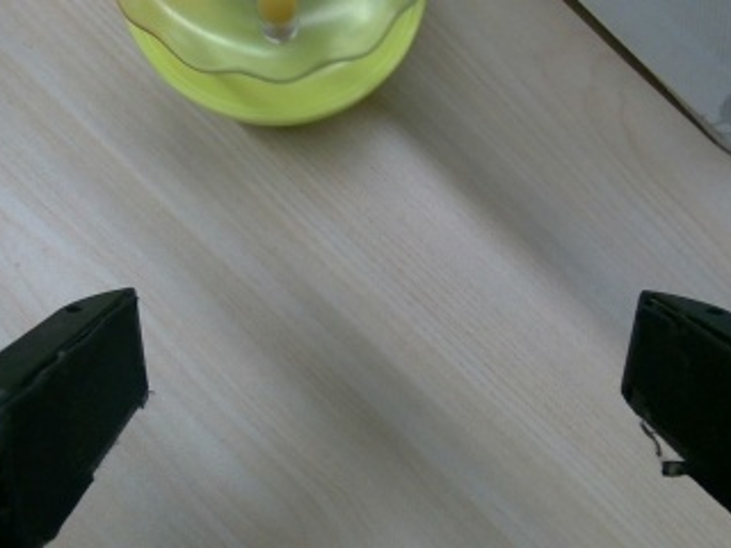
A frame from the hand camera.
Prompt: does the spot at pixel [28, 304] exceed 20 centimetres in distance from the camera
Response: No.

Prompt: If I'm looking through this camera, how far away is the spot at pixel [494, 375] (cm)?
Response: 17.2

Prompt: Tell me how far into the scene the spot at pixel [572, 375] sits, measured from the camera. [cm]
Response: 17.5

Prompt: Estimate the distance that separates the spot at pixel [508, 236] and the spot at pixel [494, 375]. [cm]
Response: 4.8

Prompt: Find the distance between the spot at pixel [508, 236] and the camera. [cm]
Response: 17.7

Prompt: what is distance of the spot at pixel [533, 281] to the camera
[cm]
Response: 17.6

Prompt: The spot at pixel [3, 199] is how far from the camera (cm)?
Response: 16.0

